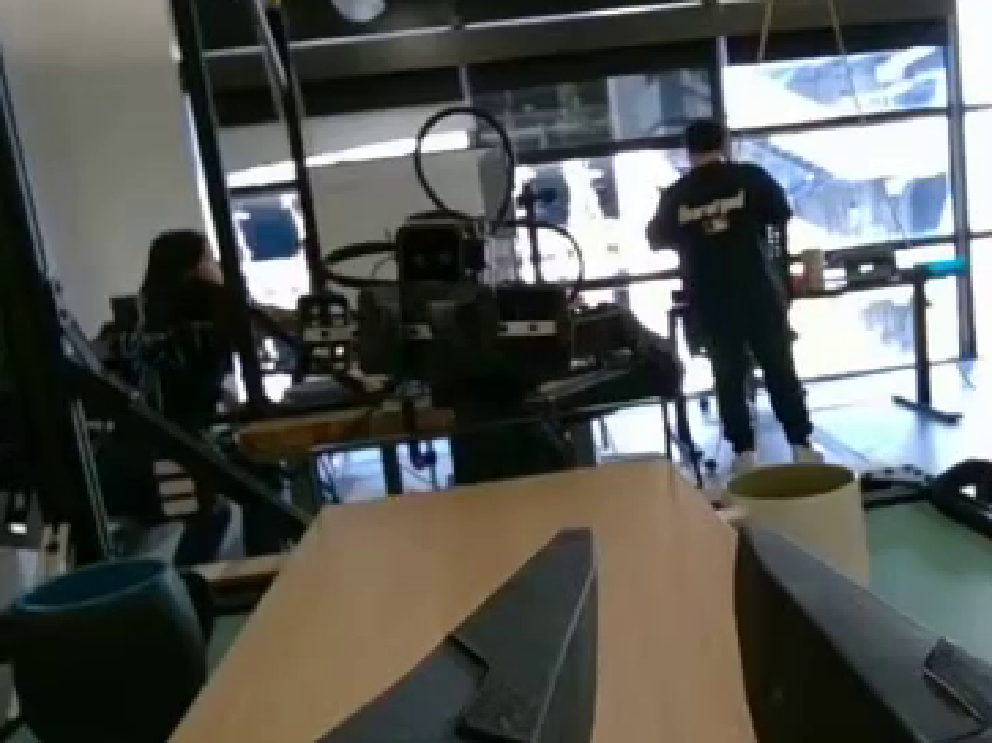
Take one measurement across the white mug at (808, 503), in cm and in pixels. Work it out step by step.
Physical size ≈ 9.3 cm
Edge pixels: (743, 472), (863, 530)
Size in the image = √((863 − 743)² + (530 − 472)²) = 133 px
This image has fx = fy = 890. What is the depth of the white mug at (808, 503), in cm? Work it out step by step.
Distance from the camera = focal length × physical size / size in the image = 890 × 9.3 / 133 = 62.2 cm
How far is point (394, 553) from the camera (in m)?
0.33
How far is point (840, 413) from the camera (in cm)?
358.4
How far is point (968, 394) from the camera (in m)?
3.66
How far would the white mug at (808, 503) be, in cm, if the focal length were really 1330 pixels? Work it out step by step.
Distance from the camera = focal length × physical size / size in the image = 1330 × 9.3 / 133 = 93.0 cm
